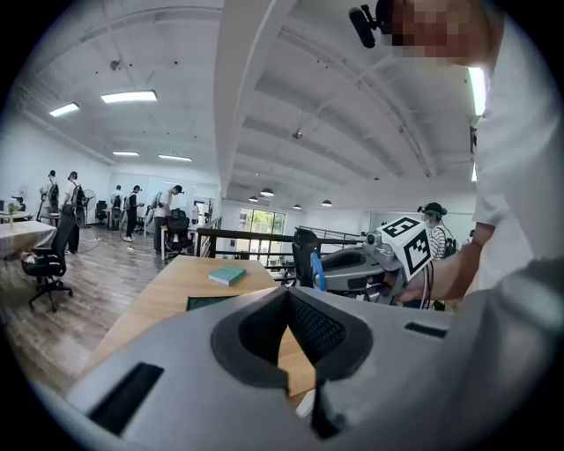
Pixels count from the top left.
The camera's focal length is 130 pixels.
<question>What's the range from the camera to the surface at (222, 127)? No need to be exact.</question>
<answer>4 ft</answer>
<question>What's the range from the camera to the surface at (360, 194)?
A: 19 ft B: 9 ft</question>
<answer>A</answer>
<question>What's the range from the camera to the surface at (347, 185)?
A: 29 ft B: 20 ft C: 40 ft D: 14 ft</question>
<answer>B</answer>
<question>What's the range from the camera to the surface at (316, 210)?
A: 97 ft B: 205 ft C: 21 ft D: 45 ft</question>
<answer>C</answer>
